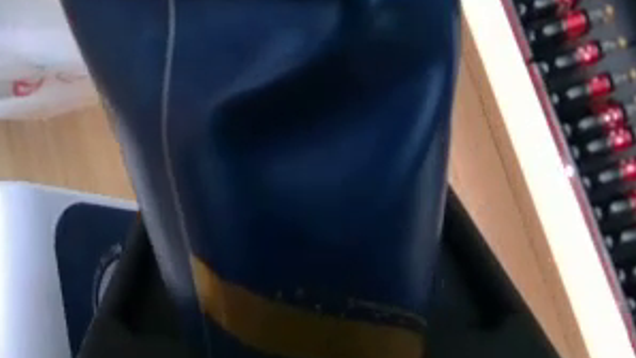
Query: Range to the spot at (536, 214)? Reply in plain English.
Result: The camera is 39.6 centimeters from the spot at (536, 214).
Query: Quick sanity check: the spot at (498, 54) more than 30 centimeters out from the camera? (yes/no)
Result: Yes
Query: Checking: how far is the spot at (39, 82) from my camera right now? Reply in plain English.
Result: 21.6 centimeters or so.
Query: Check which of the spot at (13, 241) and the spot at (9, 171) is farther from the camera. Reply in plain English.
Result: The spot at (9, 171) lies farther out.
